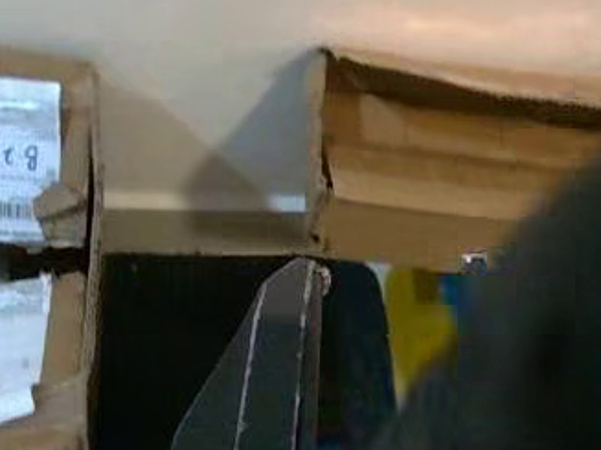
> Give the 3D distance separating point (502, 72) and point (186, 111).
A. 52.7 cm
B. 101.1 cm
C. 14.3 cm
D. 27.5 cm
D
> From where this photo was taken, how far away is point (39, 228)?
A. 35.5 cm
B. 56.7 cm
B
> What's the distance from my viewpoint to point (502, 72)?
A. 90.1 cm
B. 130.7 cm
C. 62.1 cm
D. 42.8 cm
C
> how much behind point (537, 307) is point (186, 111)
A. 20.8 cm
B. 89.7 cm
C. 33.9 cm
D. 55.1 cm
D
> How long would a straight line from point (537, 307) to point (559, 226) be?
1.2 cm
